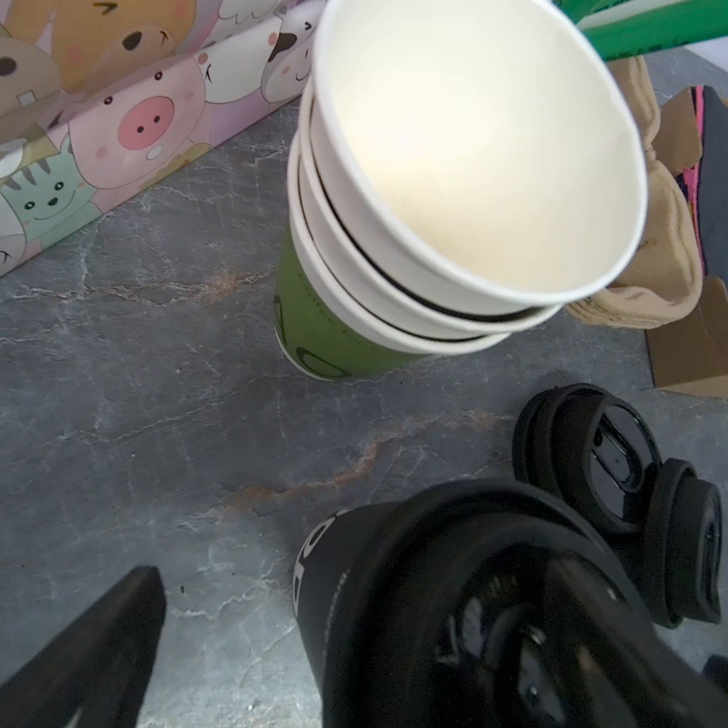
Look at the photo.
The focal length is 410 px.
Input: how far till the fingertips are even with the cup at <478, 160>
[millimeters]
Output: approx. 75 millimeters
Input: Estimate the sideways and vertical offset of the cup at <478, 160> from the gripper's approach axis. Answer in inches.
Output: right: 1.7 inches, then up: 3.2 inches
